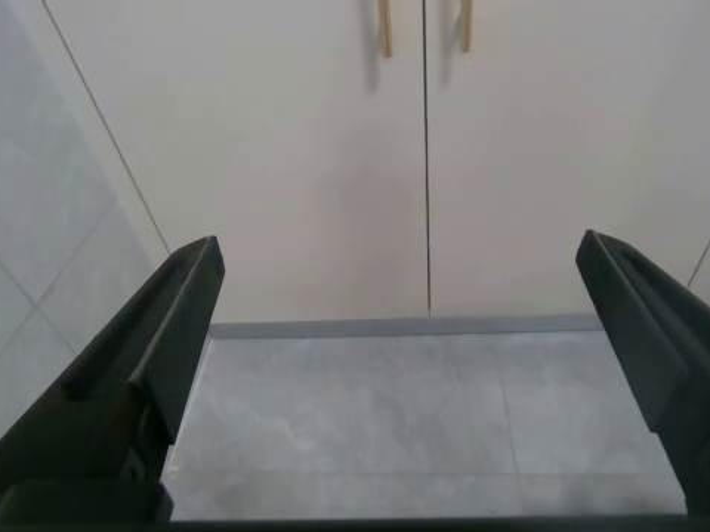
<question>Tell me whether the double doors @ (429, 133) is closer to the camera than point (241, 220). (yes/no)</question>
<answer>Yes.</answer>
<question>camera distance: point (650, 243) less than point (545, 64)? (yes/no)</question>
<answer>No.</answer>
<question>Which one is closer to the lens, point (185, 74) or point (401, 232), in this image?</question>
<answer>Point (185, 74).</answer>
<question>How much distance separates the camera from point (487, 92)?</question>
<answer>56.4 centimetres.</answer>
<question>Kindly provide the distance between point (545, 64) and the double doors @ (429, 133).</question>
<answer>15.2 centimetres.</answer>
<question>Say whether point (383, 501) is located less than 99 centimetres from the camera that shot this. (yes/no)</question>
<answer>Yes.</answer>
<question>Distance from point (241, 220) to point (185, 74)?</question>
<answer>22.3 centimetres.</answer>
